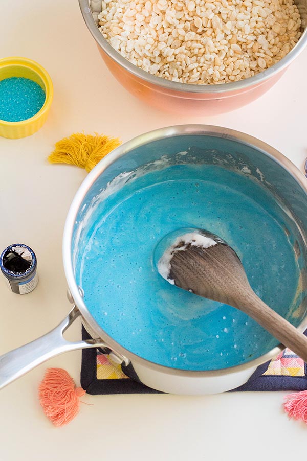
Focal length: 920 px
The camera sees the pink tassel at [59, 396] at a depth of 0.712 metres.
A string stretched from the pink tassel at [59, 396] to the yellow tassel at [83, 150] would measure 0.208 metres.
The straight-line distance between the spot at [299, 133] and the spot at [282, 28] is 0.093 metres.
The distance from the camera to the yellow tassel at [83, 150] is 0.778 metres.
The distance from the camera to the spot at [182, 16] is 0.762 metres.
